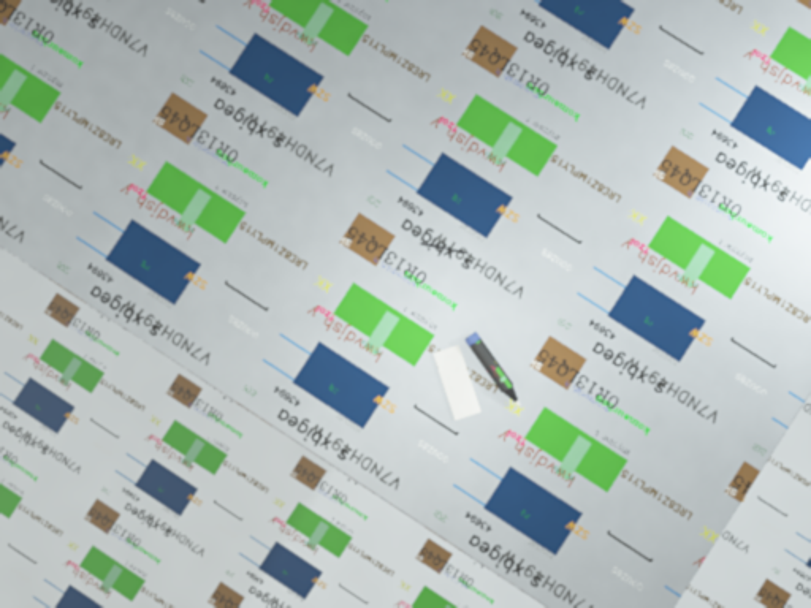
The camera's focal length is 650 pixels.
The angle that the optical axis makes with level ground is 88°.
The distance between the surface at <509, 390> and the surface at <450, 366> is 6.8 centimeters.
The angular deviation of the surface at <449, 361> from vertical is 90°.
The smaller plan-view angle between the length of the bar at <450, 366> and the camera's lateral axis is 72°.
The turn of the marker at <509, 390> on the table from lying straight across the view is 55°.
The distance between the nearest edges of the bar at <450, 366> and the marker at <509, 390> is 0.9 centimeters.
